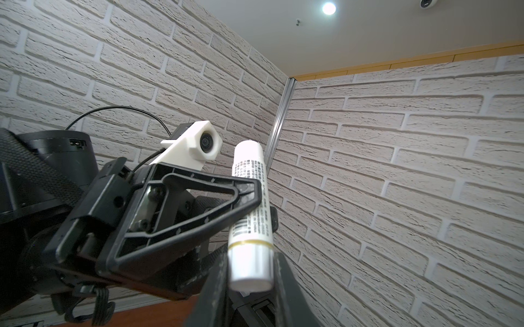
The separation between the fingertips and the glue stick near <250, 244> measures 0.013 metres.
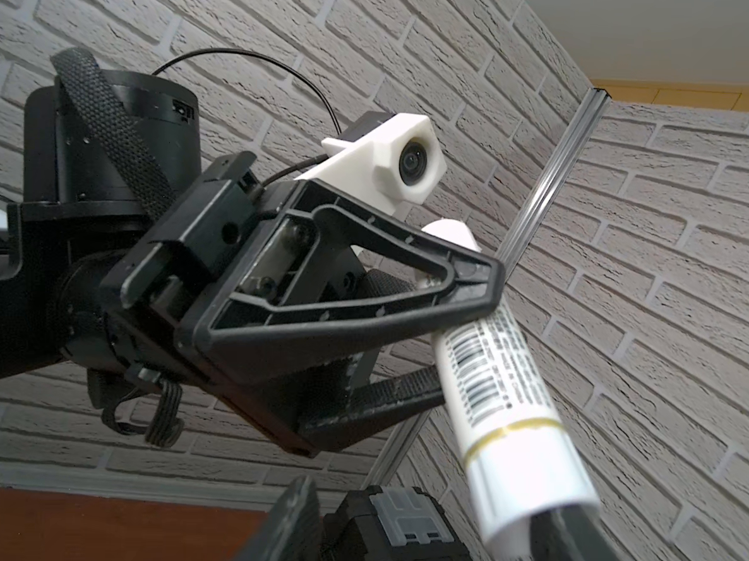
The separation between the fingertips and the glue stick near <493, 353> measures 0.034 metres.
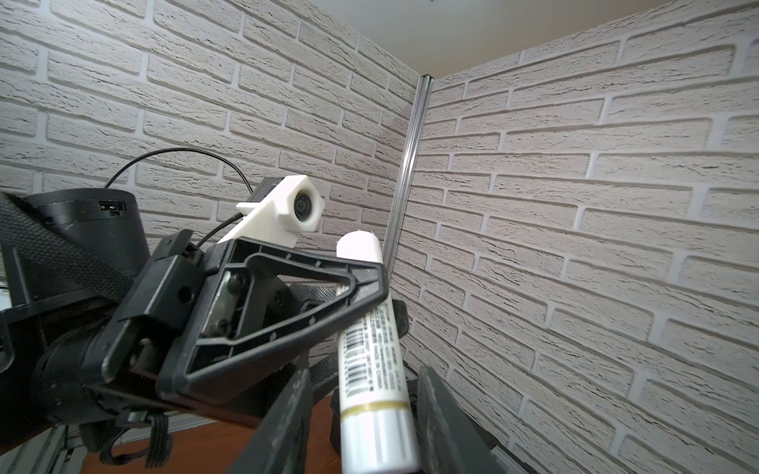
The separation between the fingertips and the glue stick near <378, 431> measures 0.014 metres.
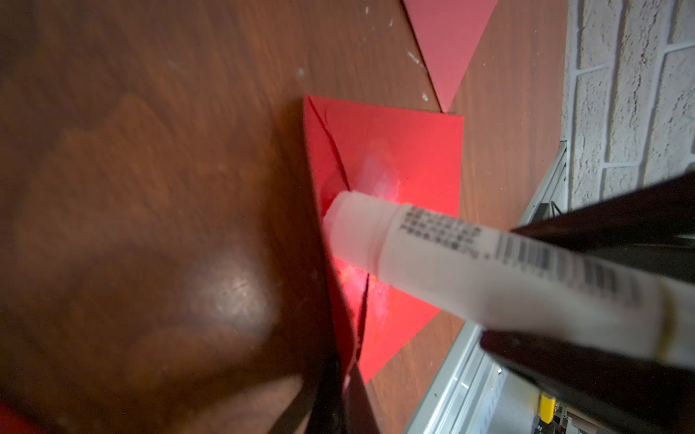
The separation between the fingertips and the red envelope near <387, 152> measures 0.079 metres.
